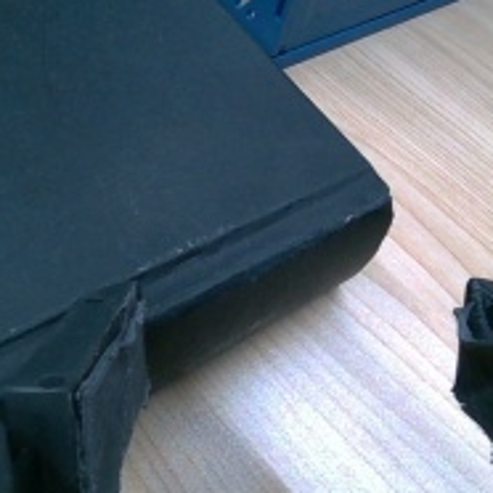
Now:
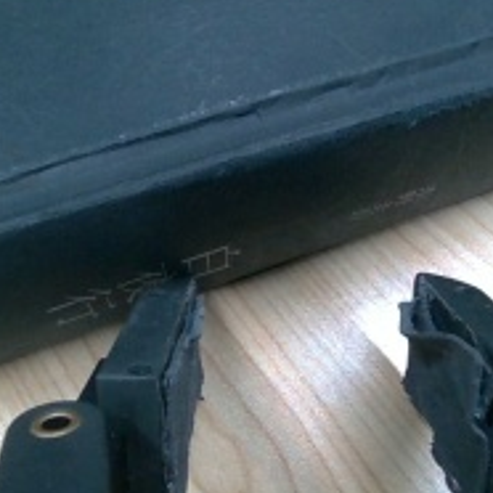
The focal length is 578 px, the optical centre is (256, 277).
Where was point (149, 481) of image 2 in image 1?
on the gripper
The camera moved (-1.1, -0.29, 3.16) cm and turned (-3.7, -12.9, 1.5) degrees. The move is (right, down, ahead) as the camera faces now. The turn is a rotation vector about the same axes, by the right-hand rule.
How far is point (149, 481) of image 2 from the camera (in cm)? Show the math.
Same point in image 1: it moves with the camera, so can't triangulate
Estimated depth ≈ 6.8 cm
